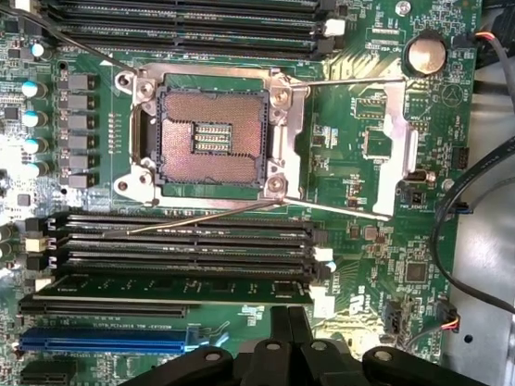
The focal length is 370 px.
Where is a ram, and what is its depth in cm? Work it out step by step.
Pixel: (178, 286)
Endpoints: (48, 286), (309, 290)
Size in pixels = sqrt((309 - 48)^2 + (290 - 286)^2) = 261 px
True size ≈ 13.2 cm
Distance from the camera = focal length * true size / size in pixels = 370 * 13.2 / 261 = 18.7 cm
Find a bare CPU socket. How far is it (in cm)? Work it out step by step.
Pixel: (207, 137)
Endpoints: (157, 134), (266, 139)
Size in pixels = sqrt((266 - 157)^2 + (139 - 134)^2) = 109 px
True size ≈ 5.8 cm
Distance from the camera = focal length * true size / size in pixels = 370 * 5.8 / 109 = 19.7 cm
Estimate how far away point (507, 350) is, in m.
0.236
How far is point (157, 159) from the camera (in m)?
0.195
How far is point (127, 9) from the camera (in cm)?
18.7
